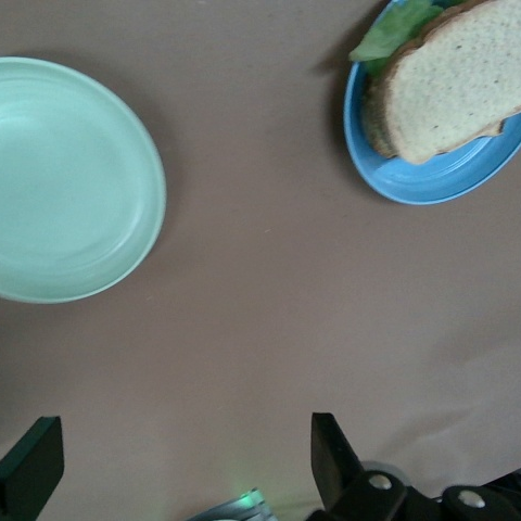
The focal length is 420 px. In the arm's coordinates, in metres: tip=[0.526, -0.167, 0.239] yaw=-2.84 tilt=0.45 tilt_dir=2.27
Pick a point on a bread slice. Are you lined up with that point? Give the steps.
Bread slice: at (474, 70)
Going straight down, the gripper lands at: (153, 211)
Error right in the picture ~ 0.256 m
Error up in the picture ~ 0.108 m
Picture right, in the arm's axes = (cos(yaw), sin(yaw)) = (cos(-2.84), sin(-2.84)) = (-0.955, -0.297)
Picture up, in the arm's axes = (-sin(yaw), cos(yaw)) = (0.297, -0.955)
Move = error right * picture right + error up * picture up = 0.256 * (-0.955, -0.297) + 0.108 * (0.297, -0.955) = (-0.212, -0.179) m
Target = tip + move = (0.526, -0.167) + (-0.212, -0.179) = (0.314, -0.346) m
Length of the move = sqrt((-0.212)**2 + (-0.179)**2) = 0.277 m
Lined up (within 0.02 m)? 0.277 >= 0.02, so no
